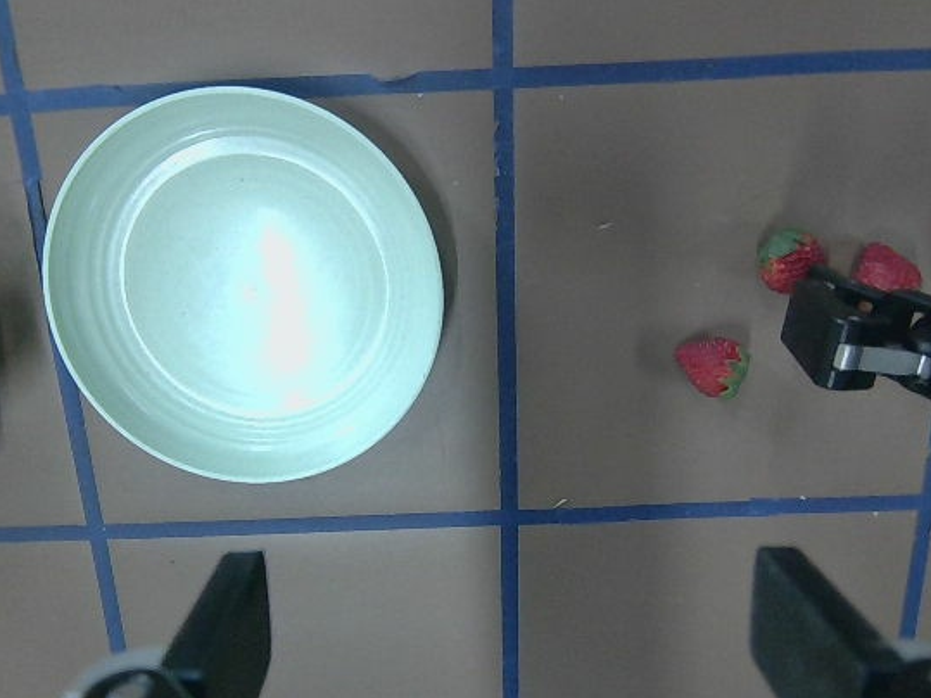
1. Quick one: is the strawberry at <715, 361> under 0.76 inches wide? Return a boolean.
false
